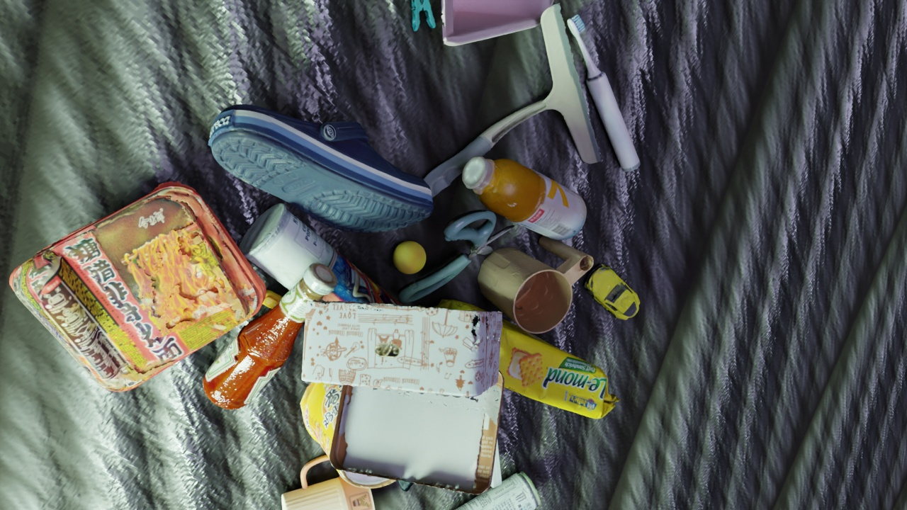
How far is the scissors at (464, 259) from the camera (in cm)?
78.0
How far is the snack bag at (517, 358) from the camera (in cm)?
82.9
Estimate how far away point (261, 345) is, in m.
0.668
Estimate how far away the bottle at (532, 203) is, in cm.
79.0
